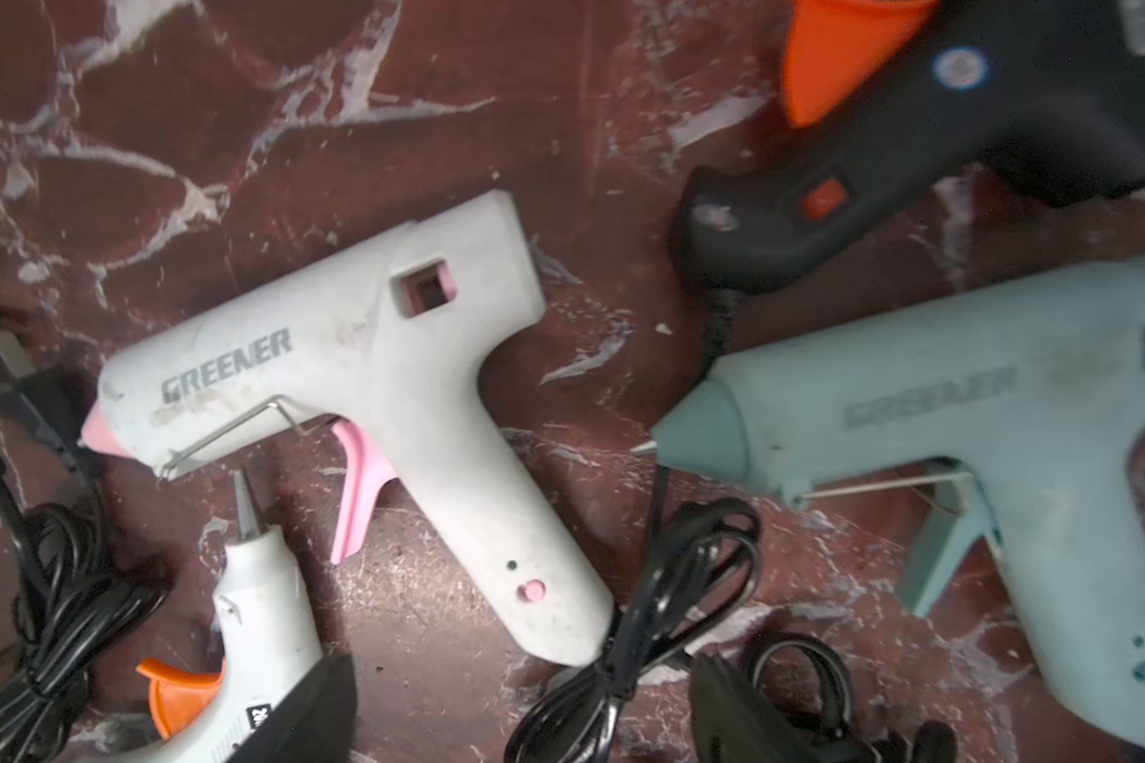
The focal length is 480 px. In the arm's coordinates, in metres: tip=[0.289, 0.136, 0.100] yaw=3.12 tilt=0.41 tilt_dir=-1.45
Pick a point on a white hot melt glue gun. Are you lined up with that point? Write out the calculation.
White hot melt glue gun: at (367, 338)
Spot straight below the gripper: (533, 564)
Gap right in the image ≈ -0.047 m
Gap up in the image ≈ 0.066 m
Image right, in the arm's axes = (cos(yaw), sin(yaw)) = (cos(3.12), sin(3.12)) = (-1.000, 0.022)
Image up, in the arm's axes = (-sin(yaw), cos(yaw)) = (-0.022, -1.000)
Move = gap right × image right + gap up × image up = -0.047 × (-1.000, 0.022) + 0.066 × (-0.022, -1.000) = (0.046, -0.067) m
New position = tip + move = (0.289, 0.136) + (0.046, -0.067) = (0.335, 0.069) m
Distance to move = √(0.046² + (-0.067)²) = 0.081 m
Lined up (within 0.02 m)? 0.081 ≥ 0.02, so no
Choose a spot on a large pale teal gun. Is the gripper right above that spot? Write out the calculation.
Large pale teal gun: at (1021, 380)
Spot straight below the gripper: (533, 564)
Gap right in the image ≈ 0.129 m
Gap up in the image ≈ 0.056 m
Image right, in the arm's axes = (cos(yaw), sin(yaw)) = (cos(3.12), sin(3.12)) = (-1.000, 0.022)
Image up, in the arm's axes = (-sin(yaw), cos(yaw)) = (-0.022, -1.000)
Move = gap right × image right + gap up × image up = 0.129 × (-1.000, 0.022) + 0.056 × (-0.022, -1.000) = (-0.130, -0.053) m
New position = tip + move = (0.289, 0.136) + (-0.130, -0.053) = (0.159, 0.083) m
Distance to move = √((-0.130)² + (-0.053)²) = 0.140 m
Lined up (within 0.02 m)? 0.140 ≥ 0.02, so no
